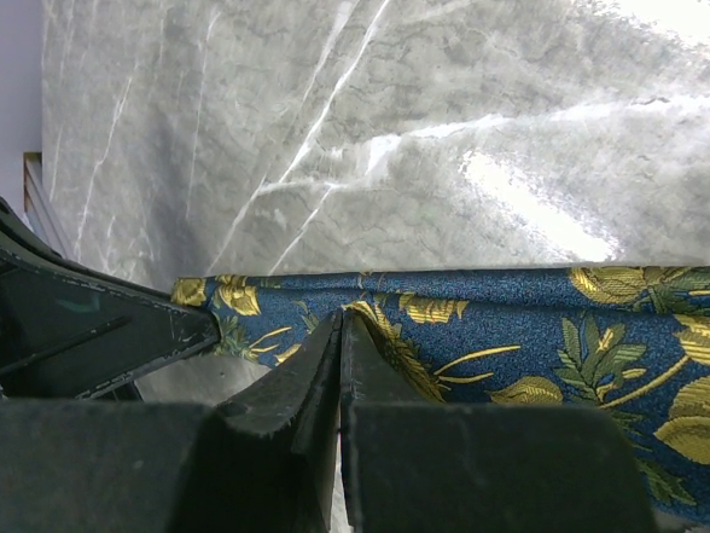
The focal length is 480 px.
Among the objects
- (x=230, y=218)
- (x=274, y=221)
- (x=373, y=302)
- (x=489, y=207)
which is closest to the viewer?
(x=489, y=207)

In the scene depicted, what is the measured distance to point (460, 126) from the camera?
0.12m

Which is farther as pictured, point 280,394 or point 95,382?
point 95,382

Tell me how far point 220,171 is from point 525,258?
0.477 ft

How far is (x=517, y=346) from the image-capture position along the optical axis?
4.12 inches

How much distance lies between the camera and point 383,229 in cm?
14.3

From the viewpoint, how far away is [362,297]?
0.14 meters

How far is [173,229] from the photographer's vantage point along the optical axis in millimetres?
255

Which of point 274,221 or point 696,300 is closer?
point 696,300

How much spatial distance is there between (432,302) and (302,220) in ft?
0.22

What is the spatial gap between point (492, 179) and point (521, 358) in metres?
0.04

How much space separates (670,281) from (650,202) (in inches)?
0.62

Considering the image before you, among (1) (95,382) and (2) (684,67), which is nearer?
(2) (684,67)

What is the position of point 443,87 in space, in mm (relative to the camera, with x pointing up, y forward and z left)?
(46, 120, -23)

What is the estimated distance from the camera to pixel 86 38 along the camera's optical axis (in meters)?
0.32

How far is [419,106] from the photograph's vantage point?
0.13 meters

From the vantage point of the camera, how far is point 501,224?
11.4cm

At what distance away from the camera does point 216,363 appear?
0.24 m

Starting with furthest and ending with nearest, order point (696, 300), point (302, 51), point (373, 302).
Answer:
point (302, 51) → point (373, 302) → point (696, 300)

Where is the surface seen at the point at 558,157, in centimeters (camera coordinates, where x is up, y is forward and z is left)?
(2.4, 10.2, -4.4)

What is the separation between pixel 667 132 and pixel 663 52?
1.4cm

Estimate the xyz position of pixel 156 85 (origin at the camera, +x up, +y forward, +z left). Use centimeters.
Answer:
(9.4, 24.5, 10.3)
